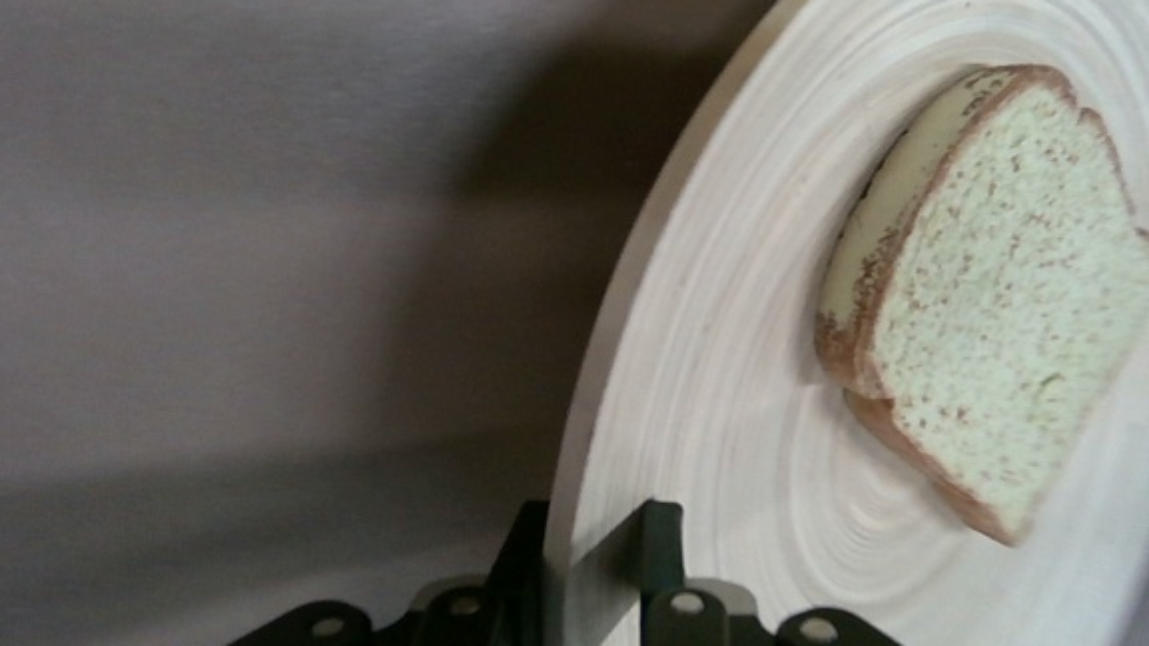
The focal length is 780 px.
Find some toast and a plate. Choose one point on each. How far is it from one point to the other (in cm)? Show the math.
Toast: pixel (1008, 300), depth ≈ 20.9 cm
Plate: pixel (699, 395), depth ≈ 16.2 cm
Difference across the image ≈ 8.9 cm
Depth difference = 20.9 - 16.2 = 4.7 cm
Straight-line distance = √(difference across the image² + depth difference²) = √(8.9² + 4.7²) = 10.1 cm
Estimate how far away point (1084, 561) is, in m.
0.294
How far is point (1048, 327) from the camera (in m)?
0.225
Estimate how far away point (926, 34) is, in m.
0.174
